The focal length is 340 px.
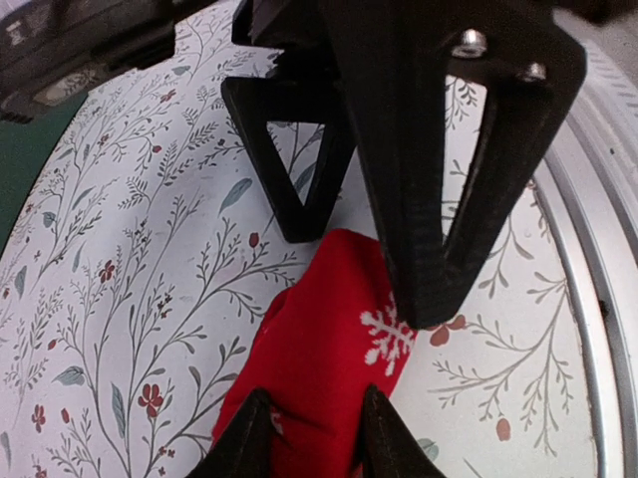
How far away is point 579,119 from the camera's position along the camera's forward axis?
155mm

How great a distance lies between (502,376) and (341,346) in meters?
0.068

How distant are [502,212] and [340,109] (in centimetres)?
9.8

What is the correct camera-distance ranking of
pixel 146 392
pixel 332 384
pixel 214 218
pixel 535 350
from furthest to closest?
1. pixel 214 218
2. pixel 146 392
3. pixel 535 350
4. pixel 332 384

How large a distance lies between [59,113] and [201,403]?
387mm

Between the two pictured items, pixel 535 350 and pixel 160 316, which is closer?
pixel 535 350

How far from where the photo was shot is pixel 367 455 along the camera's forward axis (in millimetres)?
77

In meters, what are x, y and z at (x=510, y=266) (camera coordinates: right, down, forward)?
(0.081, 0.013, 0.126)

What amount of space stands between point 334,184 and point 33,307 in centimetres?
22.6

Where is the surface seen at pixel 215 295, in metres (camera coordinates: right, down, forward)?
(-0.047, 0.028, 0.153)

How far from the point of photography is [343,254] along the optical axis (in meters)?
0.098

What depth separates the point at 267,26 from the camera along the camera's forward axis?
0.073 meters

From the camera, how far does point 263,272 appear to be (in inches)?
6.02

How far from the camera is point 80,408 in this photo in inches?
5.28

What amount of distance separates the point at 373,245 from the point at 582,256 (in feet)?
0.334

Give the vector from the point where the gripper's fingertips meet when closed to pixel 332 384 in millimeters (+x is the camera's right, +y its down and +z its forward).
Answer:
(4, -12, -10)

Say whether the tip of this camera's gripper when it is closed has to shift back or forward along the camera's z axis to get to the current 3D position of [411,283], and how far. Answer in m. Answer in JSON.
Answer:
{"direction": "back", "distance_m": 0.027}

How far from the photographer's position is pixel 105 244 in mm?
192

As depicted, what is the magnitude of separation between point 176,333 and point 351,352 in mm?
96

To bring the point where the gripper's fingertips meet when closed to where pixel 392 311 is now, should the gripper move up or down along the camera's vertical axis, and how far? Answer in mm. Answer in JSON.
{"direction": "up", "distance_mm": 29}

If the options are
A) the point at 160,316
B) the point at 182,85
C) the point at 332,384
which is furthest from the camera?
the point at 182,85

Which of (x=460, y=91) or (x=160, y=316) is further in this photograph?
(x=460, y=91)

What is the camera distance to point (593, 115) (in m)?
0.153

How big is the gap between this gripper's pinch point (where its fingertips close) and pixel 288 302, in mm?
33

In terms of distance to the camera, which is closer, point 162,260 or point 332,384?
point 332,384

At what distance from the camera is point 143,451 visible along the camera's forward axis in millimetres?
117

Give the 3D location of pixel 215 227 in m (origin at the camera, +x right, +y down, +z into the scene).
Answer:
(-0.053, -0.004, 0.174)
